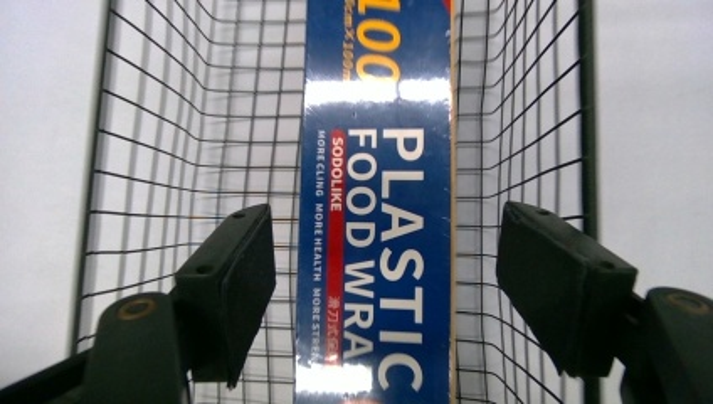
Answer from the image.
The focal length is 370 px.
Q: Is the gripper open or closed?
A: The gripper is open.
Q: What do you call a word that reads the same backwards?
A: A palindrome
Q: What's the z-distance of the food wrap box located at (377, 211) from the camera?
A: 4.7 inches
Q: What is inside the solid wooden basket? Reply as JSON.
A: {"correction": "The basket is made of wire mesh, not solid wood", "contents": "a box of plastic food wrap"}
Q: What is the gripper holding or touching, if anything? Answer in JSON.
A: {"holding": null, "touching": null}
